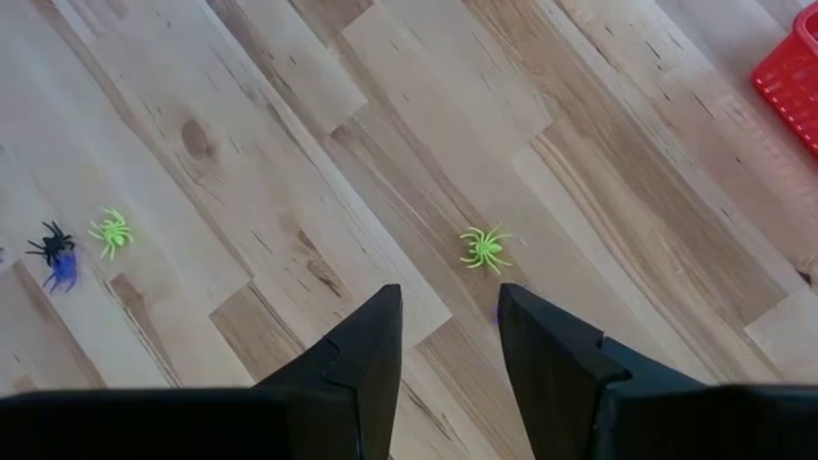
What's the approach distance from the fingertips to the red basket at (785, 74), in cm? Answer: roughly 15.0 cm
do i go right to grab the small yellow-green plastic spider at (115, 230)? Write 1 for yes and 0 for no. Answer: 0
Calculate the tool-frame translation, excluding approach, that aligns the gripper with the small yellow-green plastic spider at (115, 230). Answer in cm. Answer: 22.1 cm left, then 4.6 cm down
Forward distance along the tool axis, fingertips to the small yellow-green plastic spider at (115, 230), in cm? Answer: roughly 17.4 cm
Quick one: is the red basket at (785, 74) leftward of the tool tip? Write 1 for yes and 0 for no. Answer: 0
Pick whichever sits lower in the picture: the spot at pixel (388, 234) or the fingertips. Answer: the fingertips
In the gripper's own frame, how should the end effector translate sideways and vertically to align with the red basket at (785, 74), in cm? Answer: 19.5 cm right, then 5.7 cm up
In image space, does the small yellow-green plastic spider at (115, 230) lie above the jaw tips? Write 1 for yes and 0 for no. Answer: 1
